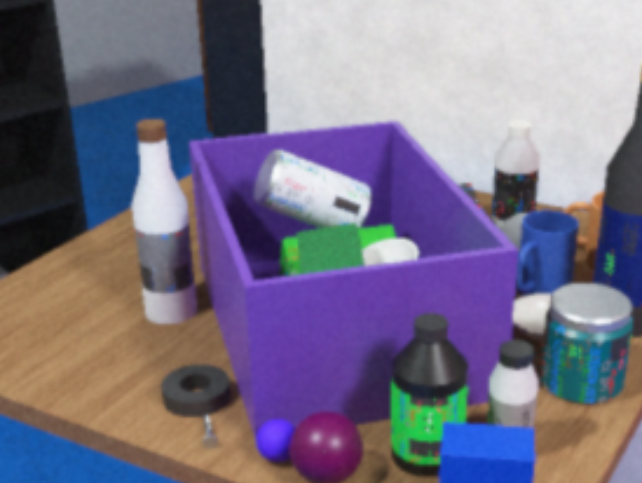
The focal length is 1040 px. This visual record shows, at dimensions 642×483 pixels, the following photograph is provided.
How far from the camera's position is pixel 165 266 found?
46.10 inches

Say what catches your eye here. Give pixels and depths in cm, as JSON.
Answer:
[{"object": "can", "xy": [310, 193], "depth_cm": 116.5}, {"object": "bottle", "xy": [640, 205], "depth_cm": 107.7}]

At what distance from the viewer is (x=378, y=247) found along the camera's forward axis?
3.618 feet

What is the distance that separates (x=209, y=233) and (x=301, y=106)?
63.0 centimetres

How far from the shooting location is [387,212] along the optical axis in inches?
53.02

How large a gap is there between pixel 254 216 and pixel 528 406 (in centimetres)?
49.7

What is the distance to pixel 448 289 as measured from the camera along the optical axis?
3.192ft

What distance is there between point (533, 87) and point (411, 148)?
0.368 m

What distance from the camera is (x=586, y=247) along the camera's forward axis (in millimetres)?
1308

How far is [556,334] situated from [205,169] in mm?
429

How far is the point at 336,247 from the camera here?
1.044 m

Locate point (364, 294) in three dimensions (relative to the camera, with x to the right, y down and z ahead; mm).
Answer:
(40, 49, 953)

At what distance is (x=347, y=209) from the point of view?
3.879 feet

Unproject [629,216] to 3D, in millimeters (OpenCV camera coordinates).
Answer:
(325, -26, 1087)

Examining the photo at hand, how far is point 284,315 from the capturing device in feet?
3.090
